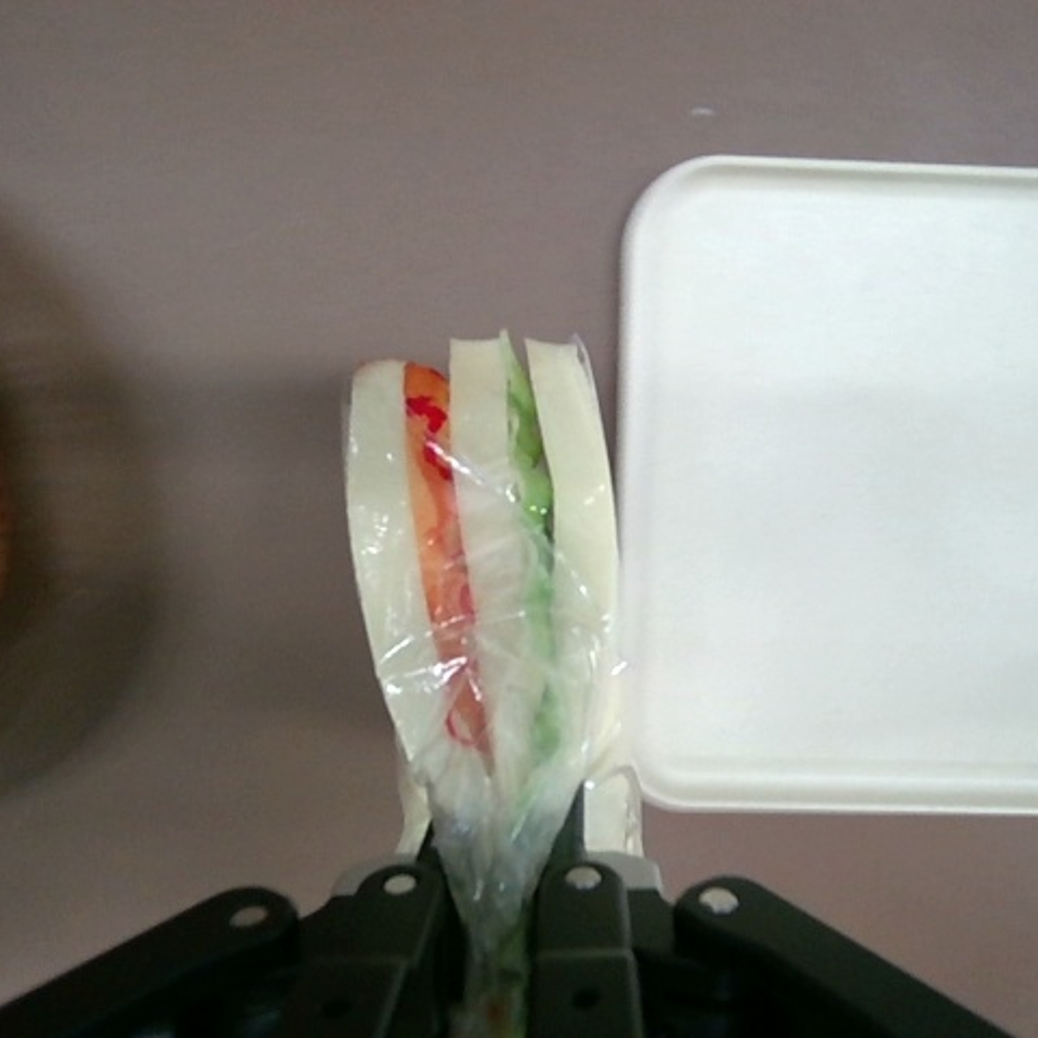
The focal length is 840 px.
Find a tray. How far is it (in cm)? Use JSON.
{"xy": [967, 431], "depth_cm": 34.1}
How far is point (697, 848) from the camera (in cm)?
39.1
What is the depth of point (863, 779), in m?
0.382
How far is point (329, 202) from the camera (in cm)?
31.7
